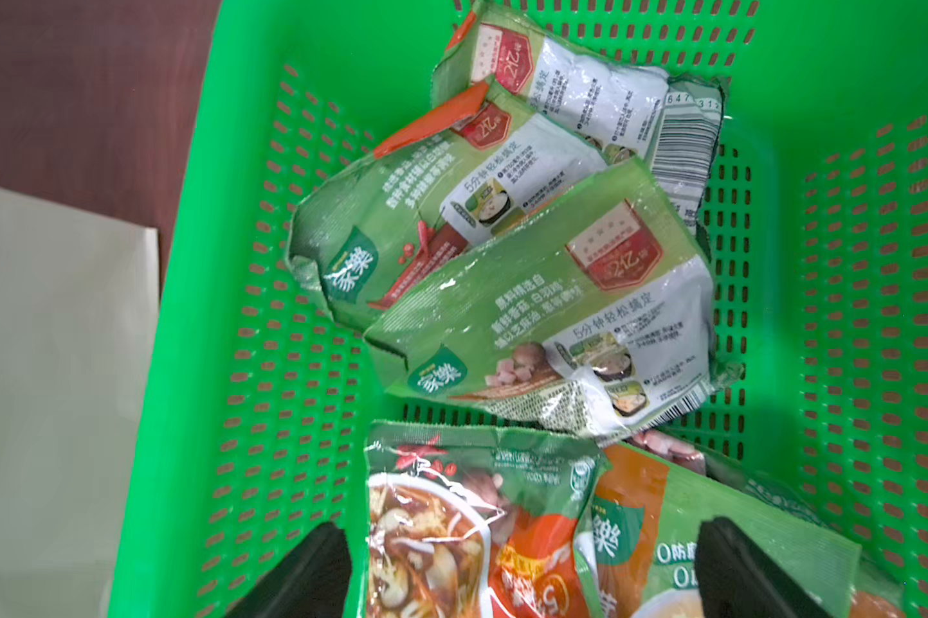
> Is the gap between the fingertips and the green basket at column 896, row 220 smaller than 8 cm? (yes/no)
No
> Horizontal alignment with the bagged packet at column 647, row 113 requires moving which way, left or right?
Looks like right.
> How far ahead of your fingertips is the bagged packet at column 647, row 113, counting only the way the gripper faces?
15.0 cm forward.
